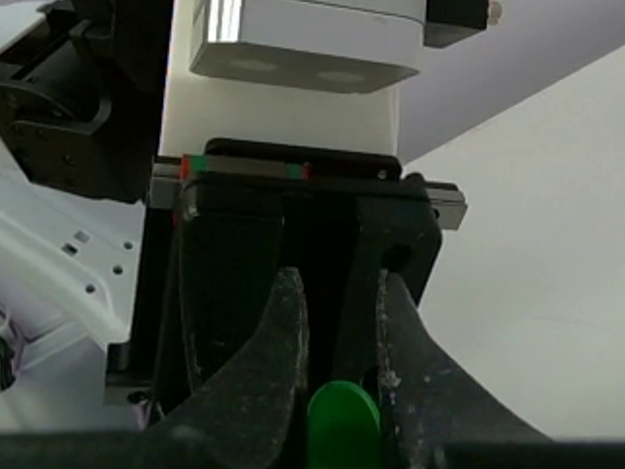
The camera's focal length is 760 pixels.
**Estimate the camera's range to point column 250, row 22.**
Looks like 0.13 meters.

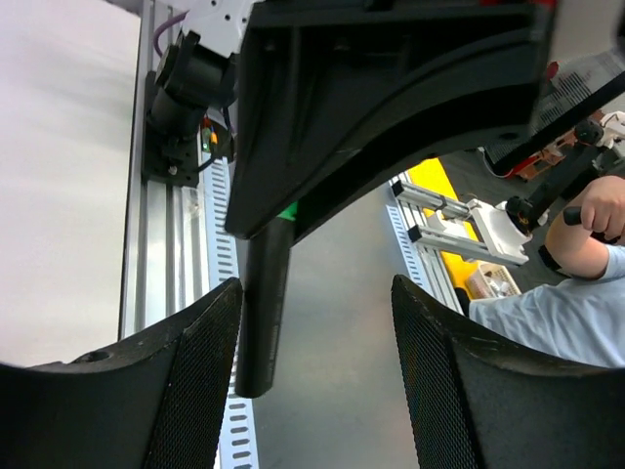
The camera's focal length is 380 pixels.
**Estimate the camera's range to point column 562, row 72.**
Looks like 3.85 meters.

